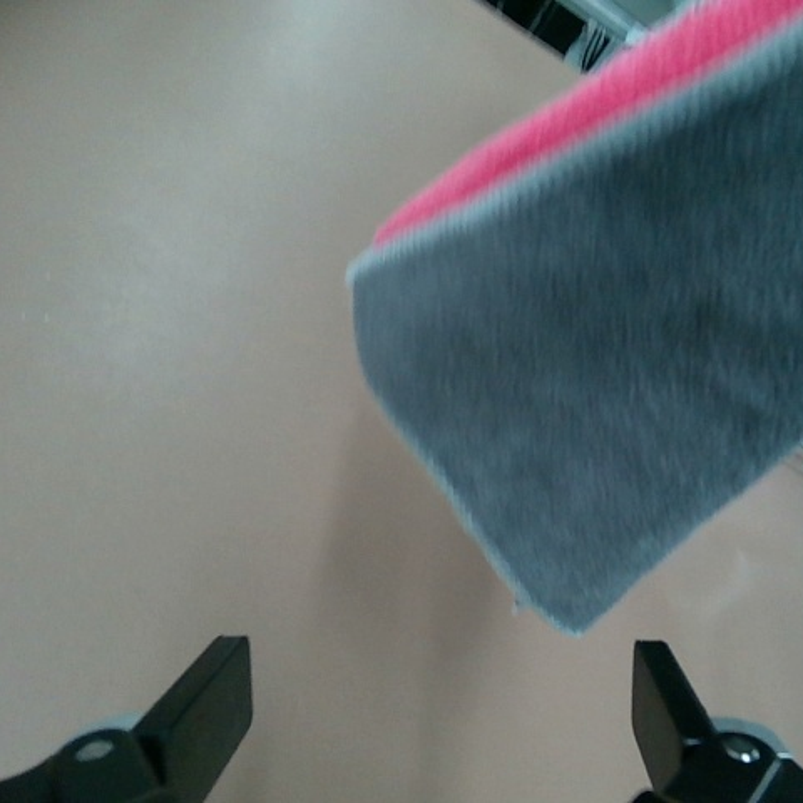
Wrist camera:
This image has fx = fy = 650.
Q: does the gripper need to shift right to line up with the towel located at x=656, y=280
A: Yes.
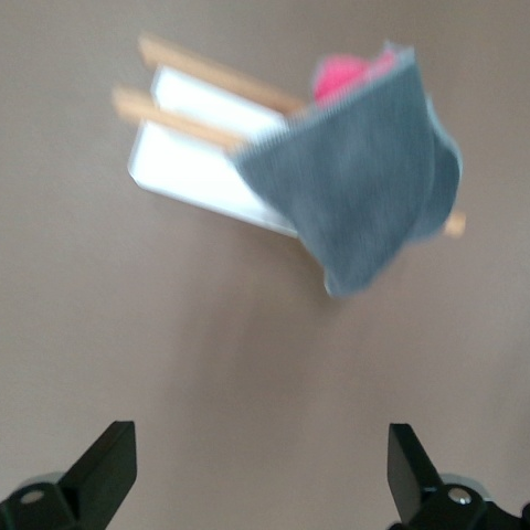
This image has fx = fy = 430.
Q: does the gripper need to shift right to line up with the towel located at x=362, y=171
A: Yes.
